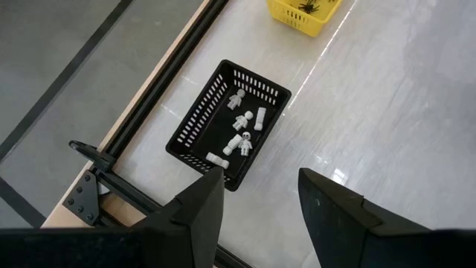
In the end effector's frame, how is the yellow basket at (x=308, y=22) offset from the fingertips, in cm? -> 9.3 centimeters right, 9.4 centimeters up, 30.9 centimeters forward
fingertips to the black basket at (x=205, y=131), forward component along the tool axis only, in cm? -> roughly 26.0 centimeters
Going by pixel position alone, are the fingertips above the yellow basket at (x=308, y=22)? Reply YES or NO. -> NO
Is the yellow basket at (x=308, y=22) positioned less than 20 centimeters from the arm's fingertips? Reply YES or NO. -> NO
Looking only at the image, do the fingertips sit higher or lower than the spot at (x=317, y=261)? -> higher
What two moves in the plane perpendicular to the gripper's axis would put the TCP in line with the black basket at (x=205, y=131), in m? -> 0.065 meters left, 0.066 meters down
